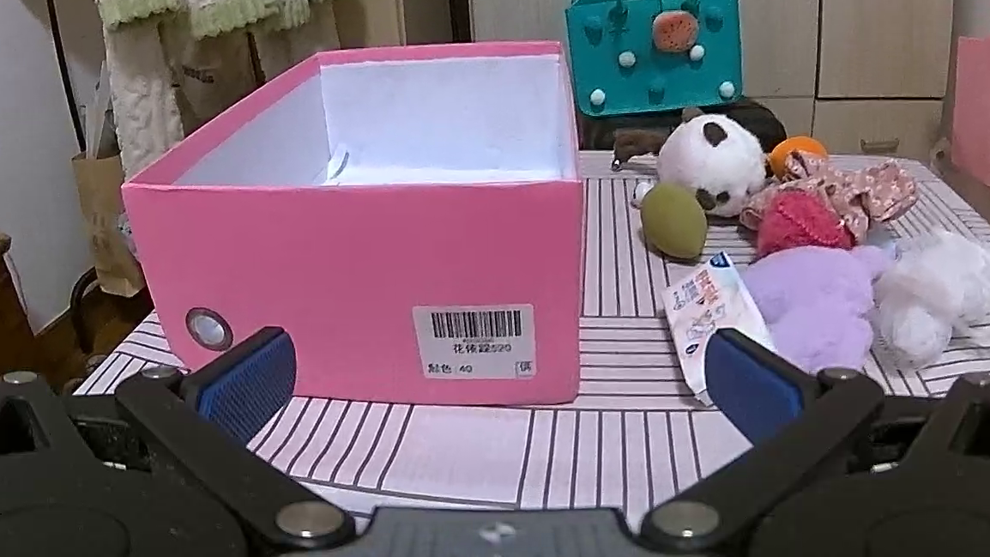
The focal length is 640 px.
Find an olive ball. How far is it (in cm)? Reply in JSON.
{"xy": [673, 220], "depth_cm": 38.6}
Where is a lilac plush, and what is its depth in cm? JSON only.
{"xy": [817, 294], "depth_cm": 28.3}
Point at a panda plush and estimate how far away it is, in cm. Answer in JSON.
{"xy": [715, 160], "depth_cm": 40.9}
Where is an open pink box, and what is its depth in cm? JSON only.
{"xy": [367, 254], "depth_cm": 24.9}
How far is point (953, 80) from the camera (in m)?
1.135
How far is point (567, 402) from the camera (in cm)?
27.7
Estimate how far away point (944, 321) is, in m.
0.255
